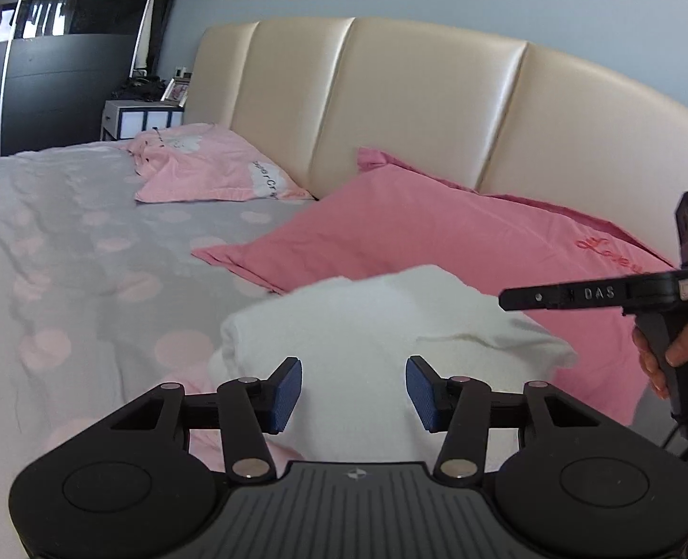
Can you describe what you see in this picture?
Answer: Your open black gripper with blue fingertips is in front of a white cloth item on a bed with pink pillows and a cream padded headboard, while a hand holds a black device at the right edge.
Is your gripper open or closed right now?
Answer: Open
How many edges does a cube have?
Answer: Twelve
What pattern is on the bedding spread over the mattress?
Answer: Pink polka dots
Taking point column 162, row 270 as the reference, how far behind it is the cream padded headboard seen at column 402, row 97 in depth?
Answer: 209 mm
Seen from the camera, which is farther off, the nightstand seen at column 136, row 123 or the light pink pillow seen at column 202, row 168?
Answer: The nightstand
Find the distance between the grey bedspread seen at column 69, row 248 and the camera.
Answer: 478 mm
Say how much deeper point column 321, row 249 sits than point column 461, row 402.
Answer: 457 mm
